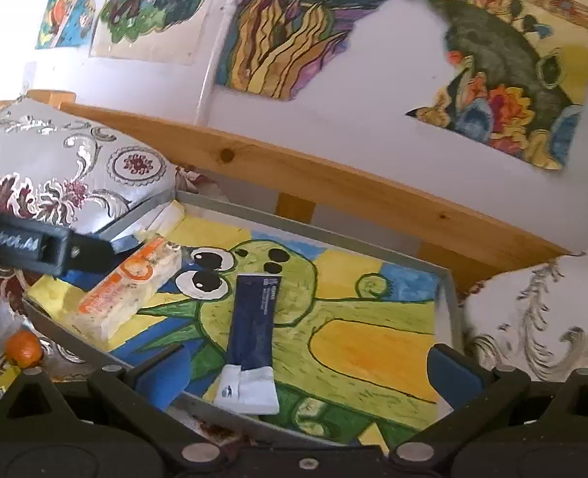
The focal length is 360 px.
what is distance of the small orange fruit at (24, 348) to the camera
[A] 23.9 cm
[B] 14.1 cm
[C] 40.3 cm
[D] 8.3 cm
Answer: A
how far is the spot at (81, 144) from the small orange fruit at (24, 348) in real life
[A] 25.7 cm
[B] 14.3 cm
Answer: A
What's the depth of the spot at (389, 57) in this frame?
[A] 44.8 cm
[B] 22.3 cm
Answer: A
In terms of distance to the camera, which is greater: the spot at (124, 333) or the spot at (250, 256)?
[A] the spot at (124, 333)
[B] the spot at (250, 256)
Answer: B
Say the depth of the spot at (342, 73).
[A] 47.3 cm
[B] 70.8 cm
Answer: A
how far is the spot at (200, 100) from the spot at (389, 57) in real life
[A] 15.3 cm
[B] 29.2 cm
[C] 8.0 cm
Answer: B
